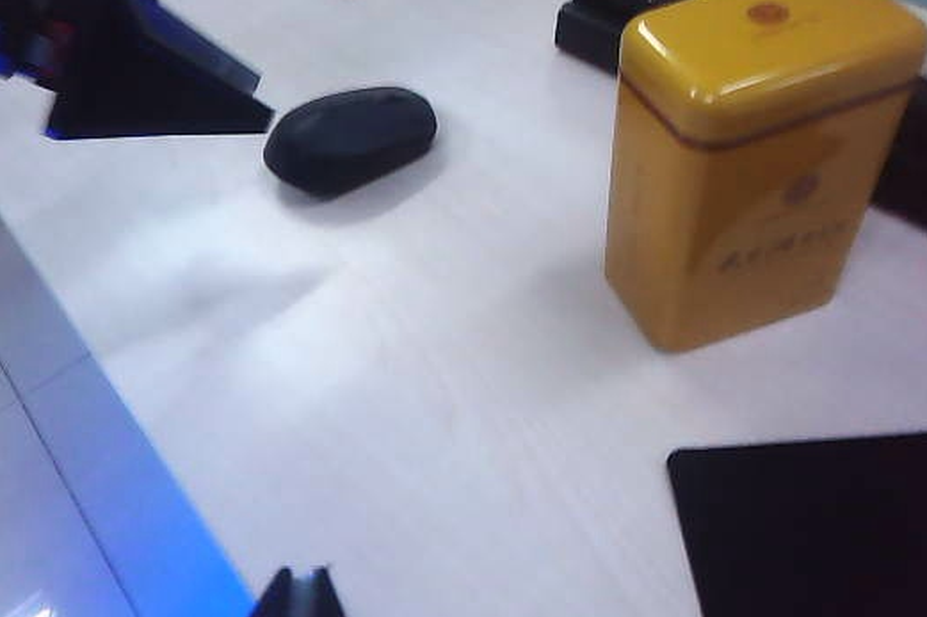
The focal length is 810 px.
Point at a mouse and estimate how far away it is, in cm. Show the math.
Position in the image: (340, 141)
Edge pixels: (272, 170), (427, 104)
Size in pixels = sqrt((427 - 272)^2 + (170 - 104)^2) = 168 px
True size ≈ 9.4 cm
Depth = focal length * true size / size in pixels = 810 * 9.4 / 168 = 45.3 cm
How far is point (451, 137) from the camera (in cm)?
46.1
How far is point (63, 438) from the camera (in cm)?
130.4
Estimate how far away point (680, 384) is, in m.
0.332
